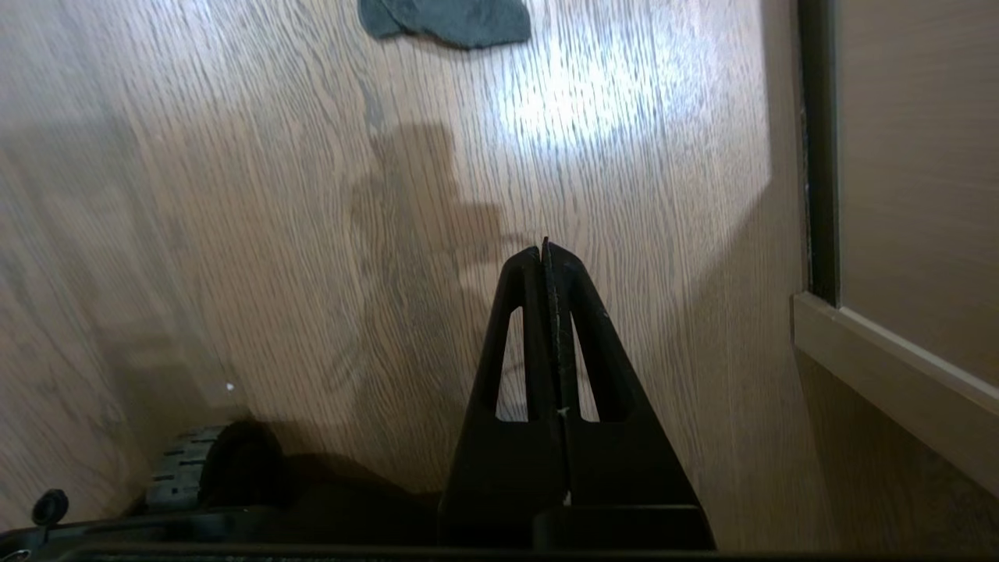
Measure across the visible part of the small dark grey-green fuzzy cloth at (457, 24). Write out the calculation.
Physical size ≈ 14.9 cm
Edge pixels: (361, 24), (529, 24)
Size in the image = 529 - 361 = 168 px
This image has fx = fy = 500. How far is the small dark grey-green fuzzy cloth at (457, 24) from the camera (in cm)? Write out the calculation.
Depth = focal length · physical size / size in the image = 500 · 14.9 / 168 = 44.3 cm
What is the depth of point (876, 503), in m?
0.605
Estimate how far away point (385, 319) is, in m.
0.528
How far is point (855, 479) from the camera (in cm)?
59.4
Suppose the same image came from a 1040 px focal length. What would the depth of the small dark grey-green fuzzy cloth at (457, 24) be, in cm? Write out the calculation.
Depth = focal length · physical size / size in the image = 1040 · 14.9 / 168 = 92.2 cm
